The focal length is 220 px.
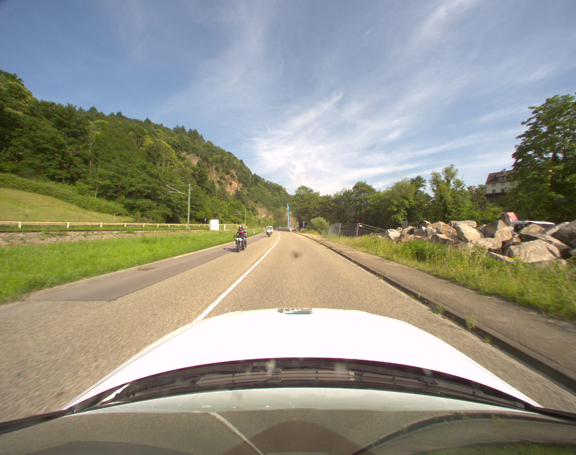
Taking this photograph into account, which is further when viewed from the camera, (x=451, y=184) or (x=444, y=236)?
(x=451, y=184)

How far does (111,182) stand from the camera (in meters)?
51.1

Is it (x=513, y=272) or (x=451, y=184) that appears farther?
(x=451, y=184)

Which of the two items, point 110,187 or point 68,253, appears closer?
point 68,253

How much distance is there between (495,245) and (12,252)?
19019mm

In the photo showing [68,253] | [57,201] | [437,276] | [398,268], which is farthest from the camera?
[57,201]

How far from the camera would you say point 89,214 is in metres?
37.5

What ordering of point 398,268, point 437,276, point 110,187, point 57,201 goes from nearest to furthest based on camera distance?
point 437,276 → point 398,268 → point 57,201 → point 110,187

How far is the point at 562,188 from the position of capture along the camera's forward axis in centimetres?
1990

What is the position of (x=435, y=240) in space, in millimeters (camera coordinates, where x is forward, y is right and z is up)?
(10981, 7294, -725)

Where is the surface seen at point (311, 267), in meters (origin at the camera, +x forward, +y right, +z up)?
(8.22, 0.72, -1.54)

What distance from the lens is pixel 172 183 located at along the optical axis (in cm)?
4814

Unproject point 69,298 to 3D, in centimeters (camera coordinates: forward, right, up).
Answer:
(478, -495, -159)

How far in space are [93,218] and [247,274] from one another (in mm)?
42802

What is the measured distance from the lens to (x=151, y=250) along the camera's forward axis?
11530 millimetres

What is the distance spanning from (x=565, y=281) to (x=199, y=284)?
802 centimetres

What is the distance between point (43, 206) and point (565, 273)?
5313 cm

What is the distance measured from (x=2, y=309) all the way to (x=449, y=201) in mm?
41354

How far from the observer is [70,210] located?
3624 cm

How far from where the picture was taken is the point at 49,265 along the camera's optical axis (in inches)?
272

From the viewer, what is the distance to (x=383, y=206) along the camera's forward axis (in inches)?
1689

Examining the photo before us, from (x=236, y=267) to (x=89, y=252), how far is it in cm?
708

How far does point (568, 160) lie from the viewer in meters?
19.6
